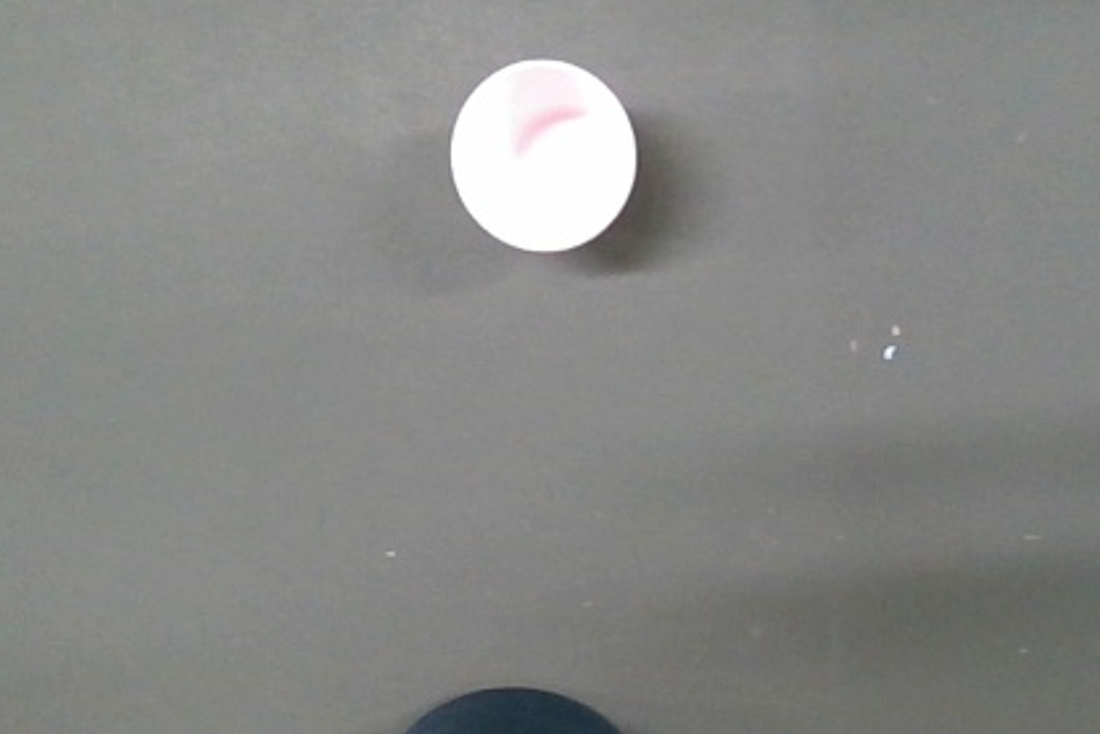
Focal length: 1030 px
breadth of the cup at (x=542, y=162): 3.1 in
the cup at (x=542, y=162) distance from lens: 18.9 in
